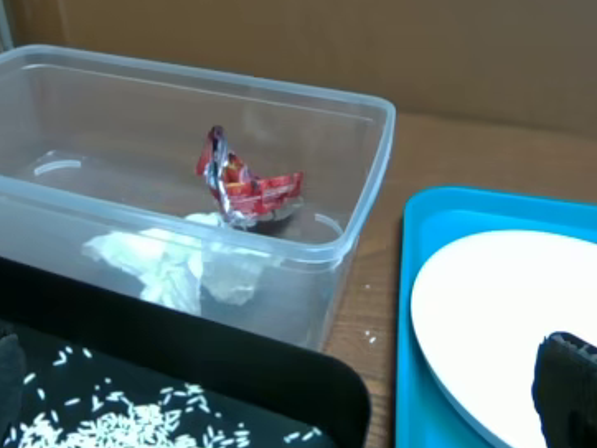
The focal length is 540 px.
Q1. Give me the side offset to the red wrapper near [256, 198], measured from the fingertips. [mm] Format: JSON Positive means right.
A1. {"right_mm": -16}

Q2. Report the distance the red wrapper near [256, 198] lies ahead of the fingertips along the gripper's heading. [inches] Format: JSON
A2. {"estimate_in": 9.0}

